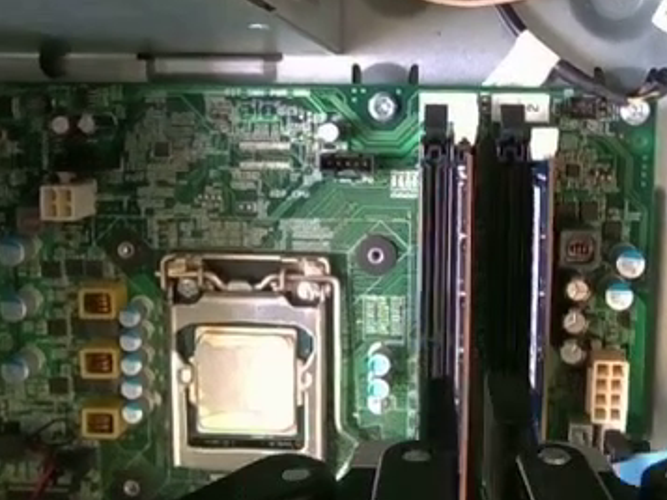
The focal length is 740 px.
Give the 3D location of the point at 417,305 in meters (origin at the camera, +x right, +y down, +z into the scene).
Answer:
(0.025, 0.016, 0.215)

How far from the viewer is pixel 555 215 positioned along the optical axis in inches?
8.20

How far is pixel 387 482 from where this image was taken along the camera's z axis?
0.355 ft

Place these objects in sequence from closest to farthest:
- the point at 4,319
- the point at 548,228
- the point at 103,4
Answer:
1. the point at 103,4
2. the point at 548,228
3. the point at 4,319

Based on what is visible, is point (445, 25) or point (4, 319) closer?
point (445, 25)

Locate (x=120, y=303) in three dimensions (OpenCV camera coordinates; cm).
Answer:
(-6.2, 1.5, 22.7)

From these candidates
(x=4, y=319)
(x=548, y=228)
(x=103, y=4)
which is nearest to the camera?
(x=103, y=4)

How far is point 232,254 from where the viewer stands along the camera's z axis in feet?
0.728

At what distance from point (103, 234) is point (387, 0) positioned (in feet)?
0.360

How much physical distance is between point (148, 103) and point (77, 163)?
0.091ft

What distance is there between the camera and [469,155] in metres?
0.194

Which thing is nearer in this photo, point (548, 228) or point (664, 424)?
point (548, 228)

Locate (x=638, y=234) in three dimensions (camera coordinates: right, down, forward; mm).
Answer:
(88, -4, 207)

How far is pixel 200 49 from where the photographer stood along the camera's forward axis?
0.671 feet

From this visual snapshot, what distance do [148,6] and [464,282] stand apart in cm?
10.8

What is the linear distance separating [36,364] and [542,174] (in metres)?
0.161

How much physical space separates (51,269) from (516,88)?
149mm

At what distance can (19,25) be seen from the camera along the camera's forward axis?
15.2 centimetres

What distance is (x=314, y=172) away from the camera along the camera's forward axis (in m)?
0.217

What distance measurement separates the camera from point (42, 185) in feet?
0.750

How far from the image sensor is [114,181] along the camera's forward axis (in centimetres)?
22.5

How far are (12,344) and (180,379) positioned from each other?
55mm

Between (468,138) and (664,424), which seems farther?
(664,424)
